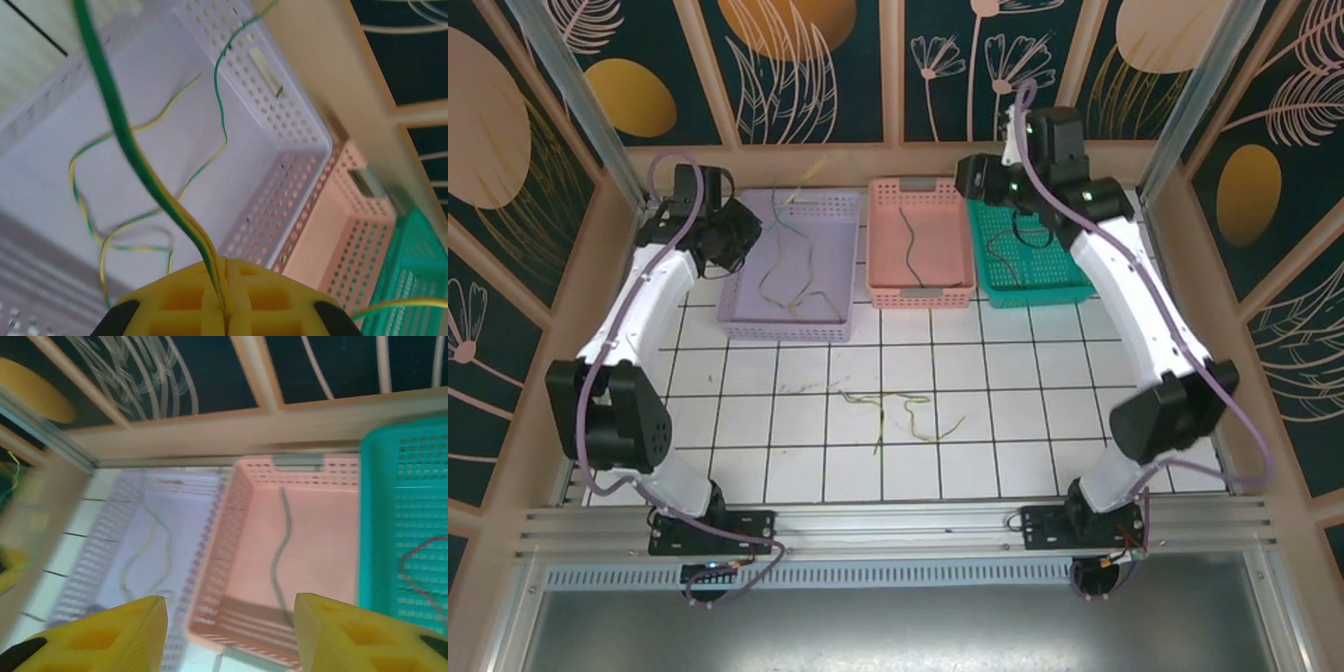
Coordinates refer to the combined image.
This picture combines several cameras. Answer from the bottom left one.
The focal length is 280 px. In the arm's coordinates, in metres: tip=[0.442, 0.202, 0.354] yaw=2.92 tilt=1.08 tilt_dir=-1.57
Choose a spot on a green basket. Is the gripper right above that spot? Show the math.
Green basket: at (392, 512)
Going straight down, the gripper lands at: (330, 664)
Offset right in the picture ≈ 0.129 m
Offset up in the picture ≈ 0.192 m
Picture right, in the arm's axes = (cos(yaw), sin(yaw)) = (cos(2.92), sin(2.92)) = (-0.976, 0.220)
Picture up, in the arm's axes = (-sin(yaw), cos(yaw)) = (-0.220, -0.976)
Move = offset right · picture right + offset up · picture up = 0.129 · (-0.976, 0.220) + 0.192 · (-0.220, -0.976) = (-0.168, -0.159) m
Goal = tip + move = (0.442, 0.202) + (-0.168, -0.159) = (0.274, 0.043) m
Distance to move = √((-0.168)² + (-0.159)²) = 0.231 m
Lined up (within 0.02 m)? 0.231 ≥ 0.02, so no
